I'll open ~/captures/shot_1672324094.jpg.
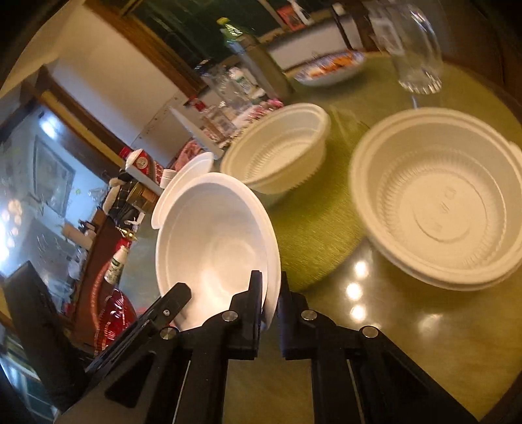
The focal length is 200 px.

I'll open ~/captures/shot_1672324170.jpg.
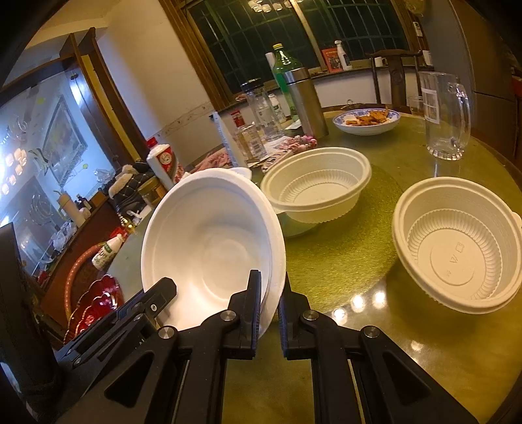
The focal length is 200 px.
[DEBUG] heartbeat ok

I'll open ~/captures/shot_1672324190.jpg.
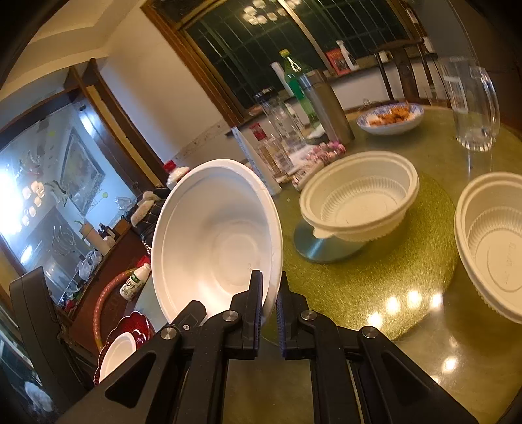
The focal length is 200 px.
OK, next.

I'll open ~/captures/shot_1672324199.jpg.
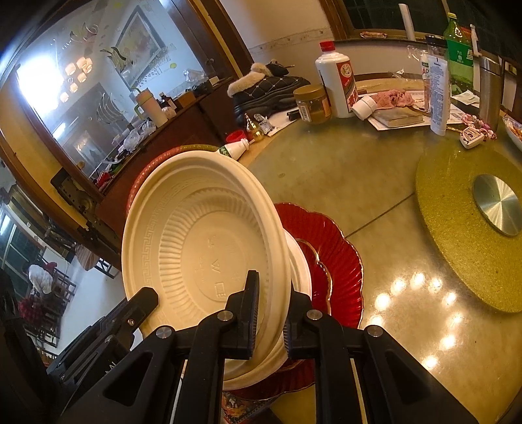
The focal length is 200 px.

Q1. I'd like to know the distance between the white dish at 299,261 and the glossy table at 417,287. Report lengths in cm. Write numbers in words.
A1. seventeen centimetres

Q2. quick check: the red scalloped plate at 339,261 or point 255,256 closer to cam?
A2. point 255,256

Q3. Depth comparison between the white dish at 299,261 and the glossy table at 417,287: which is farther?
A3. the glossy table

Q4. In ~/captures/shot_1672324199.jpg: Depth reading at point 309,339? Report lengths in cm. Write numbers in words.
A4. seven centimetres

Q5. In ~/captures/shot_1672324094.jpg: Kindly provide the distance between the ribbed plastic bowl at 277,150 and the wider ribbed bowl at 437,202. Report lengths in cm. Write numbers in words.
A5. twenty-three centimetres

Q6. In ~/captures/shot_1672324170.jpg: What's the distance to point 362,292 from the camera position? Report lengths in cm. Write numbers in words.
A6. seventeen centimetres

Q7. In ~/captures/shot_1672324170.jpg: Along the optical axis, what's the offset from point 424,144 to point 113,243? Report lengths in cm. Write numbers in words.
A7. nineteen centimetres

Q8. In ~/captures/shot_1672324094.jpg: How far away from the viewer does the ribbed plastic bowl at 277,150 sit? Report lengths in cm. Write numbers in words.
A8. twenty-eight centimetres

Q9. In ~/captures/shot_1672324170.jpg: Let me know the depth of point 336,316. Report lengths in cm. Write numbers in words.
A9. eighteen centimetres

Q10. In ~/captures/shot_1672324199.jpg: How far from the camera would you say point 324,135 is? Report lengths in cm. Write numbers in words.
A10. forty centimetres

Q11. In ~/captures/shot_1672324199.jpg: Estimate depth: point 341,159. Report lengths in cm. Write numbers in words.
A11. thirty-four centimetres

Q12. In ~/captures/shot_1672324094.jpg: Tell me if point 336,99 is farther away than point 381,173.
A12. yep

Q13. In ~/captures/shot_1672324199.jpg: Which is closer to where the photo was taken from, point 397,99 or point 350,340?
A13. point 350,340

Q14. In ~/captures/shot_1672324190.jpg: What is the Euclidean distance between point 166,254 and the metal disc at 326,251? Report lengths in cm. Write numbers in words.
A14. eighteen centimetres

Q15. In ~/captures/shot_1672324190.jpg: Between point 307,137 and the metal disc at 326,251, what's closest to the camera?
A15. the metal disc at 326,251

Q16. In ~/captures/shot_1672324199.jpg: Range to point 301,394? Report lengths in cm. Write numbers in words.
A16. sixteen centimetres

